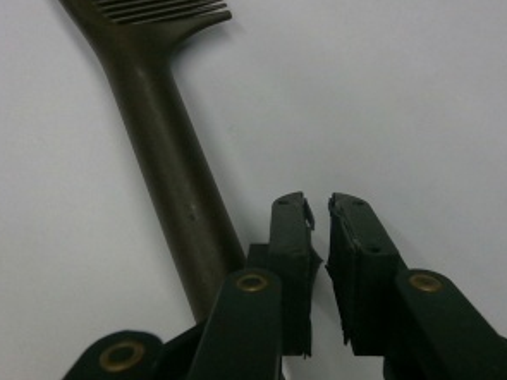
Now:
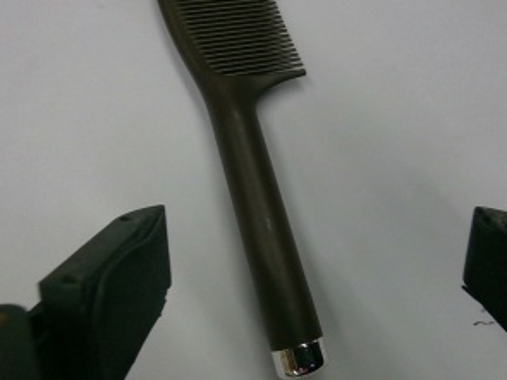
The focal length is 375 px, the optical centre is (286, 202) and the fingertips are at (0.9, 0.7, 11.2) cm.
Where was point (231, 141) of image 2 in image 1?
[136, 106]
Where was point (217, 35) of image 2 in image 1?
out of view
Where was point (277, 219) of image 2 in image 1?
[206, 202]
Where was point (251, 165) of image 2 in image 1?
[166, 135]
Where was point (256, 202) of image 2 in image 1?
[177, 182]
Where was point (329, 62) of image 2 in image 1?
[262, 1]
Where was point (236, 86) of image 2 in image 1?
[138, 37]
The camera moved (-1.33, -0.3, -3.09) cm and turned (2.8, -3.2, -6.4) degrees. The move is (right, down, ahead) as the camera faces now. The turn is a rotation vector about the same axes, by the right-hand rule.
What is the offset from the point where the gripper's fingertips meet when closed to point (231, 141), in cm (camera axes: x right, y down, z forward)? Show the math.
Same point in image 1: (136, 106)
Lens distortion: small
With the camera's turn undone = (136, 106) rotated by (-2.8, 3.2, 6.4) degrees = (172, 113)
Disparity in x = 172 - 231 = -59 px
Pixels from centre = 172 - 286 = -114 px
Depth = (focal length × move right - pixels from centre × move ahead) / disparity = (375 × (-1.33) - (-114) × (-3.09)) / (-59) = (-498.75 - 352.26) / (-59) = -851.01 / (-59) = 14.4 cm
Right of the camera = (x - centre x) × depth / focal length = (231 - 286) × 14.4 / 375 = -2.1 cm
Down from the camera = (y - centre y) × depth / focal length = (141 - 202) × 14.4 / 375 = -2.3 cm
From the fingertips = (right, down, depth) - fingertips = (-2.1, -2.3, 14.4) - (0.9, 0.7, 11.2) = (-3.0, -3.0, 3.2) cm
Would the fingertips close on that exact spot? no
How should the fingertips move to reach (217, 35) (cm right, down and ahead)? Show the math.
Same point in image 1: out of view, so can't triangulate
Depth ≈ 15.8 cm
Right of the camera = (x - centre x) × depth / focal length = (217 - 286) × 15.8 / 375 = -2.9 cm
Down from the camera = (y - centre y) × depth / focal length = (35 - 202) × 15.8 / 375 = -7.0 cm
From the fingertips = (right, down, depth) - fingertips = (-2.9, -7.0, 15.8) - (0.9, 0.7, 11.2) = (-3.8, -7.7, 4.6) cm
Would the fingertips close on that exact spot? no
